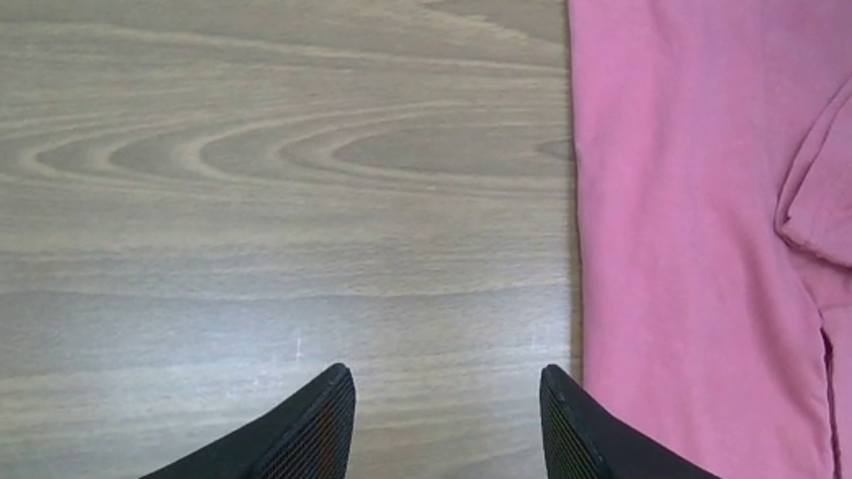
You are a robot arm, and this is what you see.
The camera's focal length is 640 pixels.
### Do I correct left or right to get aligned with the pink cloth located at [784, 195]?
Right.

